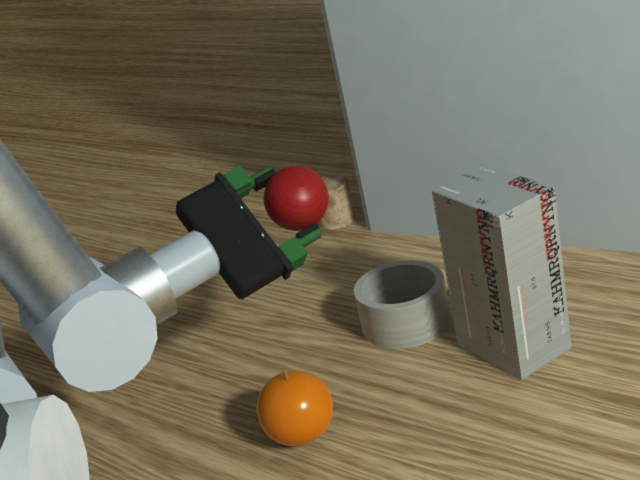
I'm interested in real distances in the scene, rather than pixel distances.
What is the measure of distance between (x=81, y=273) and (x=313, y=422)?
0.773 ft

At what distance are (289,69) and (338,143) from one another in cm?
43.0

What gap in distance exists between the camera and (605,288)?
1.001 metres

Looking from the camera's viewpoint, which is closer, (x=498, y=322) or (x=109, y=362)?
(x=109, y=362)

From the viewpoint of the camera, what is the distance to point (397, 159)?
3.752ft

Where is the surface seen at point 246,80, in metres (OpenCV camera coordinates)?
(-0.140, -0.304, 1.871)

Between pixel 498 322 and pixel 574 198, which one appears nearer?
pixel 498 322

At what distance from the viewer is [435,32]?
1.037 metres

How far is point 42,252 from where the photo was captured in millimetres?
770

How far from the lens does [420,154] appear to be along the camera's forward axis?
3.688 ft

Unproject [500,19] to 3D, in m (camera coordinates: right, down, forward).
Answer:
(0.183, -0.223, 0.993)

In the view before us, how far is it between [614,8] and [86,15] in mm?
2026

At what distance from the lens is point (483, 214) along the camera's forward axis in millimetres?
837

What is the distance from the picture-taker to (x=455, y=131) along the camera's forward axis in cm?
108.6

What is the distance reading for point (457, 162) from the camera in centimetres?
110.5

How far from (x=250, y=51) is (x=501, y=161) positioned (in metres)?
1.070

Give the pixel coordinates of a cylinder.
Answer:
(338,203)

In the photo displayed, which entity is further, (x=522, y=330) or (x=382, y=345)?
(x=382, y=345)
